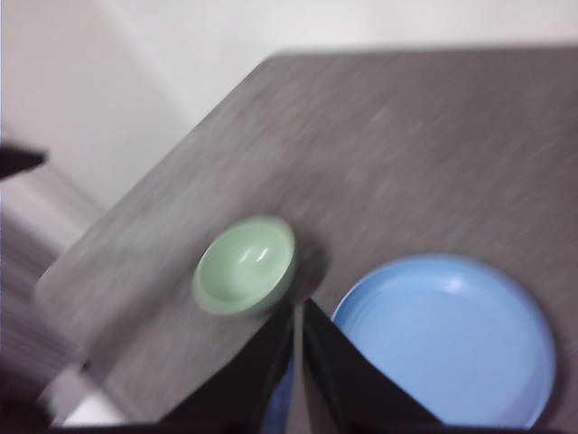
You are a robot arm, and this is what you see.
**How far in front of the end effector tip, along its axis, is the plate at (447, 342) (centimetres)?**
22.5 centimetres

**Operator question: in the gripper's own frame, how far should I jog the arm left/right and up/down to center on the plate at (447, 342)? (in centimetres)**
right 14.8 centimetres; down 18.9 centimetres

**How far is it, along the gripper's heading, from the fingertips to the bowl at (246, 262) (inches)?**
15.7 inches

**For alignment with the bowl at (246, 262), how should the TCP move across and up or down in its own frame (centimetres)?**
left 7.0 centimetres; down 19.4 centimetres

